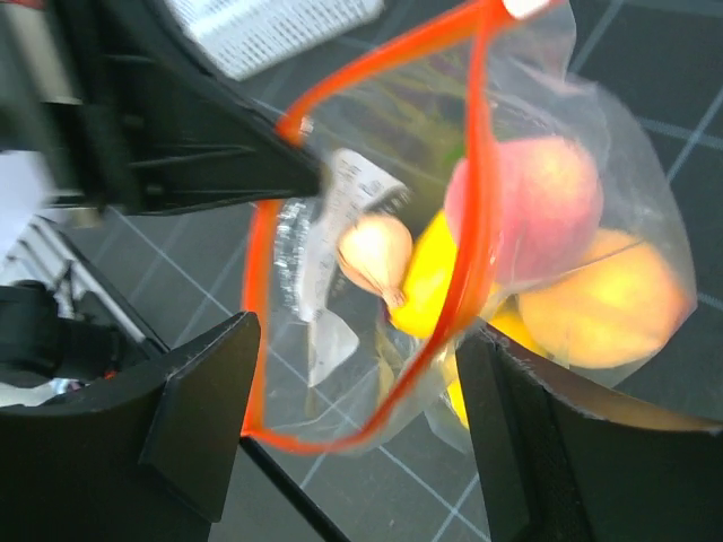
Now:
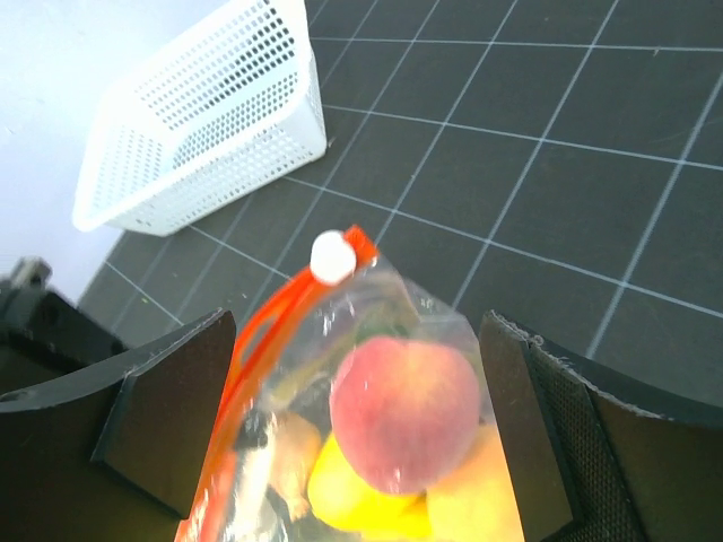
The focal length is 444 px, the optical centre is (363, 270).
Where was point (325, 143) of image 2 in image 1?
[381, 5]
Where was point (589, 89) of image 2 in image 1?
out of view
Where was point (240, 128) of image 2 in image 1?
out of view
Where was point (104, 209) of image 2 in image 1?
hidden
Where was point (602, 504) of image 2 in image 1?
on the gripper
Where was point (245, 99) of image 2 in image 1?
out of view
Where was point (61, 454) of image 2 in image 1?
on the gripper
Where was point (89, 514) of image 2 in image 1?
on the gripper
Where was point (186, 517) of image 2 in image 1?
on the gripper
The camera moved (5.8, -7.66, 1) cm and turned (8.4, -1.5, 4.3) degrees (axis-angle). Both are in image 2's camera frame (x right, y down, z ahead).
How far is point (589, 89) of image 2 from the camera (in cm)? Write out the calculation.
Same point in image 1: out of view, so can't triangulate
Depth ≈ 39.3 cm
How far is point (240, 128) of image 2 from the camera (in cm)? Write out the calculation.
Same point in image 1: out of view, so can't triangulate
Depth ≈ 62.6 cm
